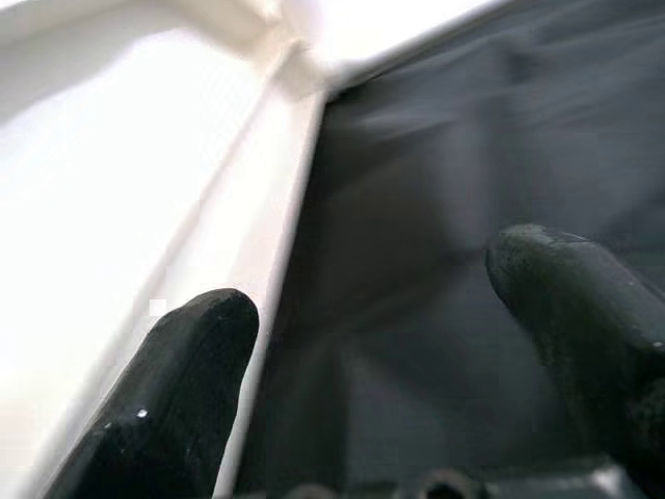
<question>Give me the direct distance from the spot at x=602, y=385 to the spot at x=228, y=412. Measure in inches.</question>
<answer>~2.6 in</answer>
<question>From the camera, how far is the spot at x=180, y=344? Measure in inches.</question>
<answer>~2.8 in</answer>
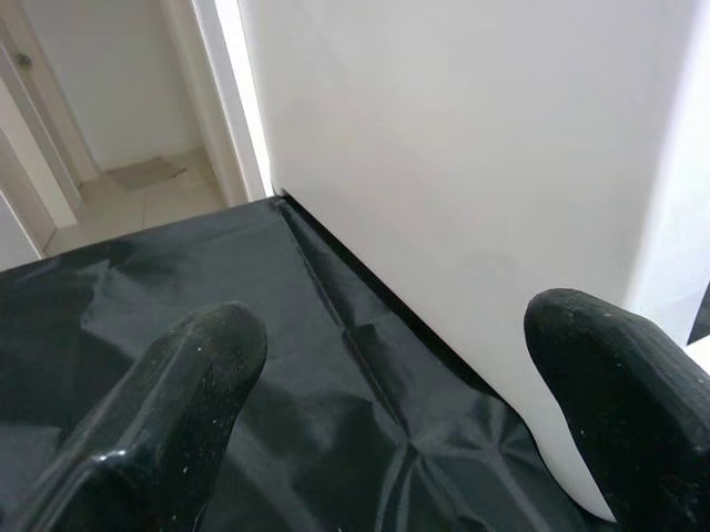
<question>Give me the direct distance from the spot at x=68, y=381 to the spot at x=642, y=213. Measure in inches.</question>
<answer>~14.1 in</answer>
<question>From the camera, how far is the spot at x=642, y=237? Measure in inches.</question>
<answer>~5.7 in</answer>
